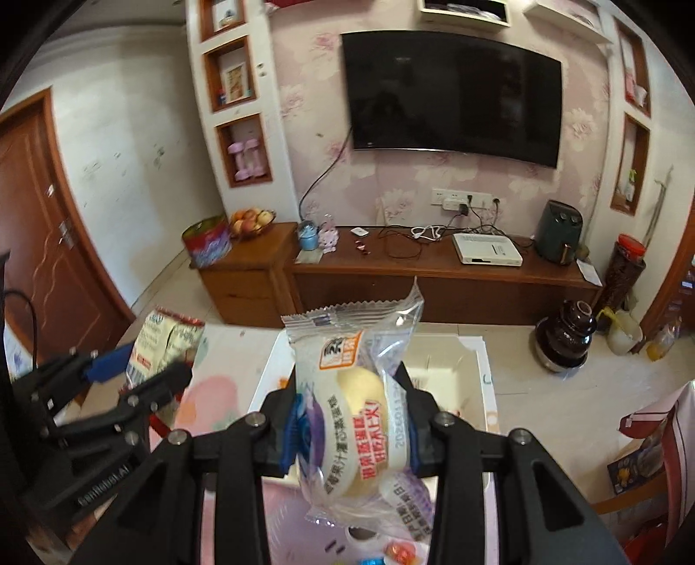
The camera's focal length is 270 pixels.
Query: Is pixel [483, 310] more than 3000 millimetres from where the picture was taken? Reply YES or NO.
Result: NO
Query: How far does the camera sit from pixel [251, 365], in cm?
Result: 49.1 centimetres
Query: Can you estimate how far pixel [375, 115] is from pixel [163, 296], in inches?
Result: 82.0 inches
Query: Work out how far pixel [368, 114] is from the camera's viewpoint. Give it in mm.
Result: 1023 millimetres
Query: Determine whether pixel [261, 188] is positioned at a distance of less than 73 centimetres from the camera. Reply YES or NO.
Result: NO
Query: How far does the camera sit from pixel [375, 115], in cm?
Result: 101.9 centimetres
